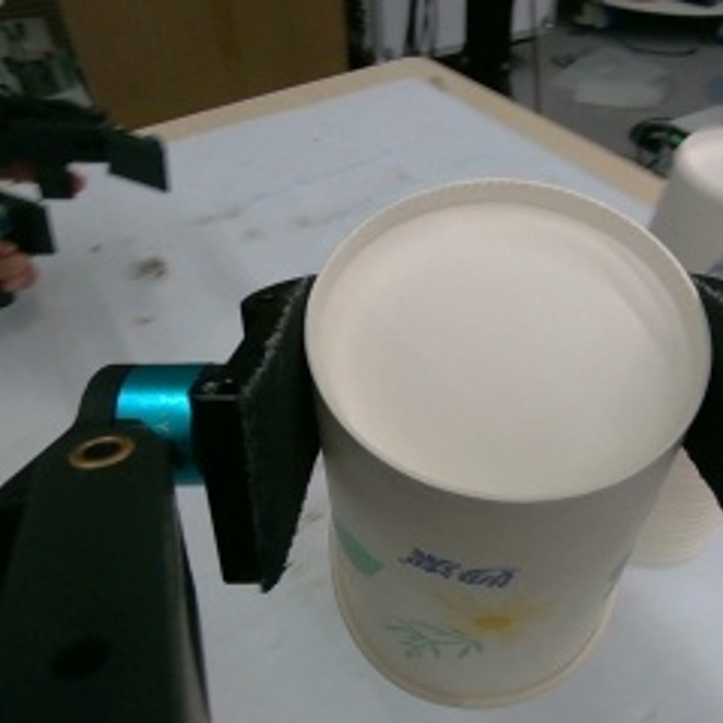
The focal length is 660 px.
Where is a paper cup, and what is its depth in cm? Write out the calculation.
Position in the image: (504, 332)
Edge pixels: (327, 461), (689, 419)
Apparent size = √((689 - 327)² + (461 - 419)²) = 364 px
Physical size ≈ 5.0 cm
Depth = focal length · physical size / apparent size = 660 · 5.0 / 364 = 9.1 cm
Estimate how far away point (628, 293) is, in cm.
9.7
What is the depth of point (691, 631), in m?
0.27
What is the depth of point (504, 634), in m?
0.10
